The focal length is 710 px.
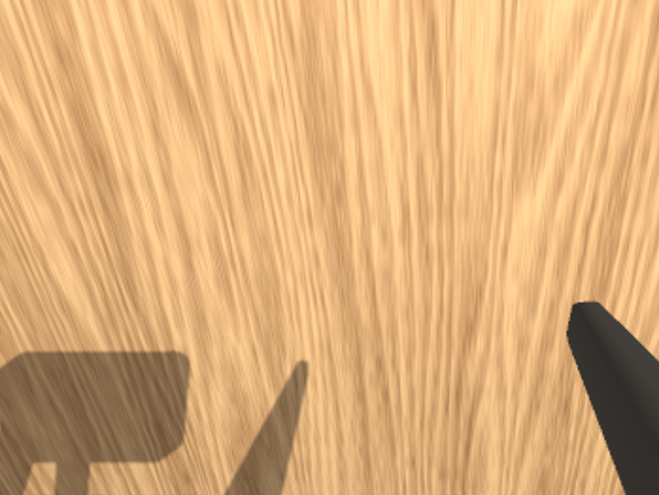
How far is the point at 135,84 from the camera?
250 mm

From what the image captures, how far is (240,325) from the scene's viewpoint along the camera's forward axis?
0.318 meters

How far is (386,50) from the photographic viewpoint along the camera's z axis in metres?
0.237

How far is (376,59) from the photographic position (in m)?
0.240

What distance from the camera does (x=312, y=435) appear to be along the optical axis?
36.1 centimetres

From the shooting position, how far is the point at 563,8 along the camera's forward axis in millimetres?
226

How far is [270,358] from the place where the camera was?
1.080 ft
